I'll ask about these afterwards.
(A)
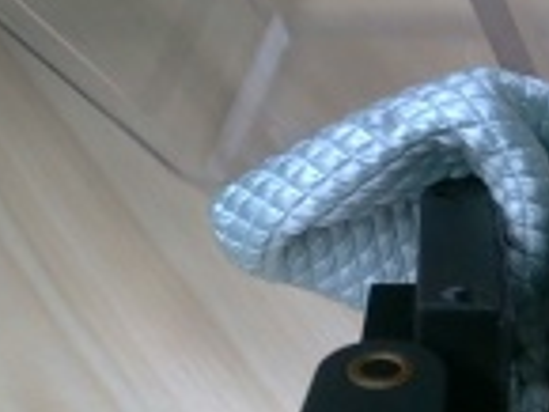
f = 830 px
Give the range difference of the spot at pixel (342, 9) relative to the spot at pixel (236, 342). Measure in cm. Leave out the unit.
2.8

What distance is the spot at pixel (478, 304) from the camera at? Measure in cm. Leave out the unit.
7.0

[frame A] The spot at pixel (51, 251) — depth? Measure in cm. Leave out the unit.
18.8

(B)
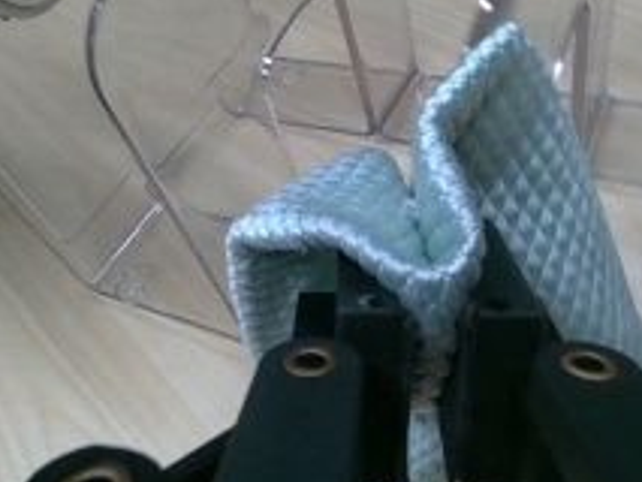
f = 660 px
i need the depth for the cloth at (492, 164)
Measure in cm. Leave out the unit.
10.8

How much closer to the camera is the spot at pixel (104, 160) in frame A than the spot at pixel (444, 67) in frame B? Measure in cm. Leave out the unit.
9.4

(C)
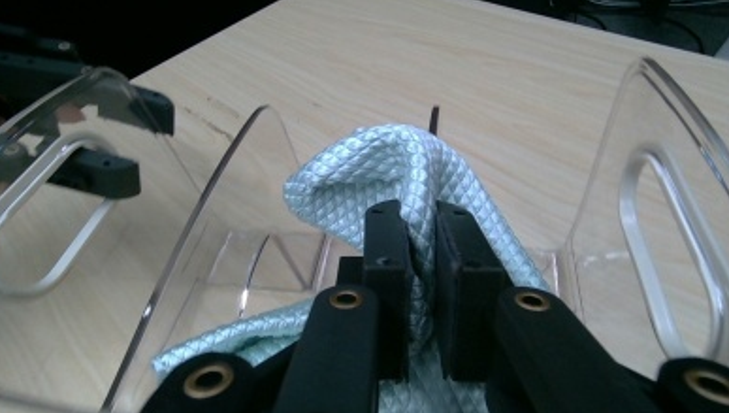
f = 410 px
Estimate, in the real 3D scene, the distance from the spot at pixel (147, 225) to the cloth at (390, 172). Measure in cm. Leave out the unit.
27.4

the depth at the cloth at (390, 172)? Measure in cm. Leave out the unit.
11.8

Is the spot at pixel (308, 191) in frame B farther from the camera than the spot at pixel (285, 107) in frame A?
no

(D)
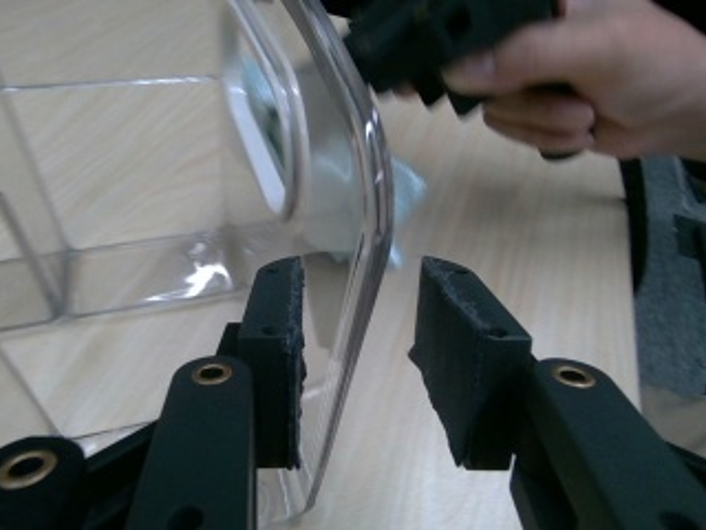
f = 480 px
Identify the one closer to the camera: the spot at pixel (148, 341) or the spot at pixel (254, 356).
spot at pixel (254, 356)

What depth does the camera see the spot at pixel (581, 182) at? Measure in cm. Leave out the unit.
31.9

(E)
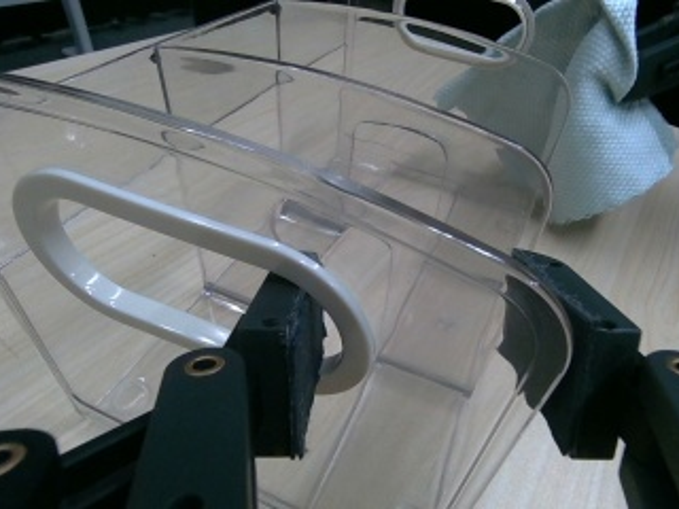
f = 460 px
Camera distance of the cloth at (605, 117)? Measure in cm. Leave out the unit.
24.9

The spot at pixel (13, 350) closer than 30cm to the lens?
yes

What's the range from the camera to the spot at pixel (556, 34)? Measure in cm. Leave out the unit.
25.0

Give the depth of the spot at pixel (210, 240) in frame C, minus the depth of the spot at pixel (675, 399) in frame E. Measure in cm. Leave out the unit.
24.9

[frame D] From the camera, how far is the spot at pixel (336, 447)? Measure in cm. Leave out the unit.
18.0

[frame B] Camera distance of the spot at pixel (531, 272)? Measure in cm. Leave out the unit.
11.3

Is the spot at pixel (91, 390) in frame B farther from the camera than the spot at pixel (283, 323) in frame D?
yes

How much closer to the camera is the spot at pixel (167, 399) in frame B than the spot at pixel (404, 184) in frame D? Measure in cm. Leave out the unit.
7.3

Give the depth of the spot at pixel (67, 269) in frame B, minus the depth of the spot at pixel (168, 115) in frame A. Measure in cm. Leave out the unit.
7.9

